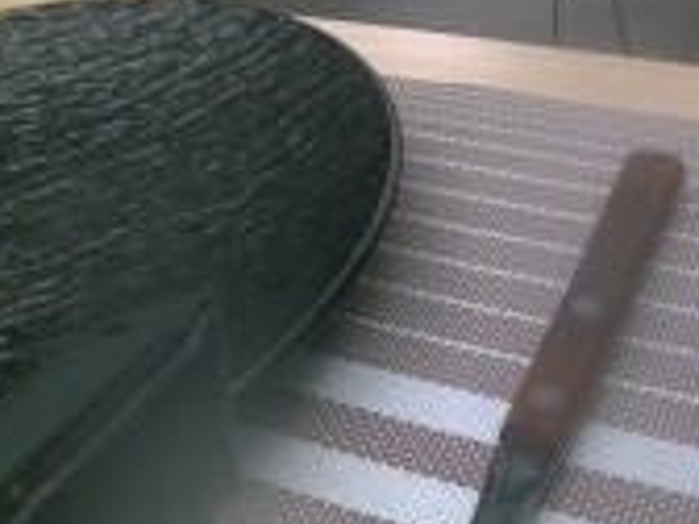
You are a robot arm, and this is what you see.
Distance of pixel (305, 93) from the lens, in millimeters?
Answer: It's roughly 259 mm from the lens.
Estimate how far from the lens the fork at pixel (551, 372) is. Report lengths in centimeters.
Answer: Roughly 18.0 cm from the viewpoint.
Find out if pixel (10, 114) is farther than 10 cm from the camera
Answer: yes
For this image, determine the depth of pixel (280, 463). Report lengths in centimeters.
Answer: 18.9 cm.
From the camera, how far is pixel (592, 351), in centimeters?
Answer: It's roughly 18.2 cm from the lens.
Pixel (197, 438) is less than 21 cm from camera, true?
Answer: yes
